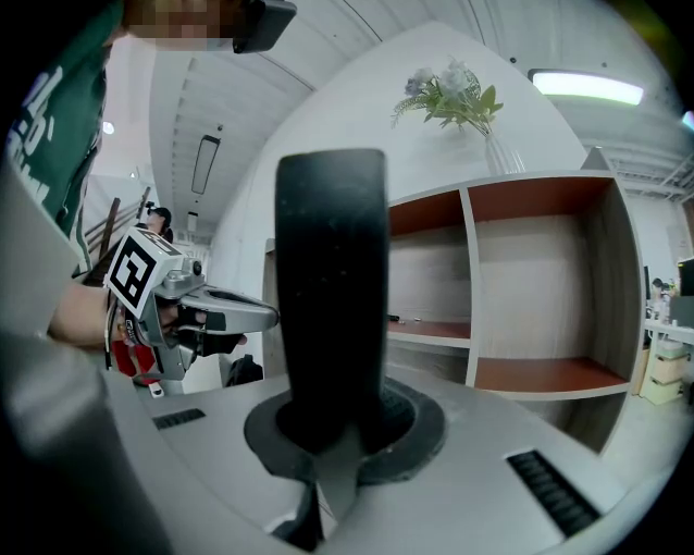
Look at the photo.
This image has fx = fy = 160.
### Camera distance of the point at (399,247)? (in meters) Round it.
0.41 m

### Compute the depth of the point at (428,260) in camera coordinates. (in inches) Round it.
14 in

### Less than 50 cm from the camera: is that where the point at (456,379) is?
yes

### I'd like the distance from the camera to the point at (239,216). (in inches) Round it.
67 in

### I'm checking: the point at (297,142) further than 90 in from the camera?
no

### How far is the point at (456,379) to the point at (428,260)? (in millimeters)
272 mm

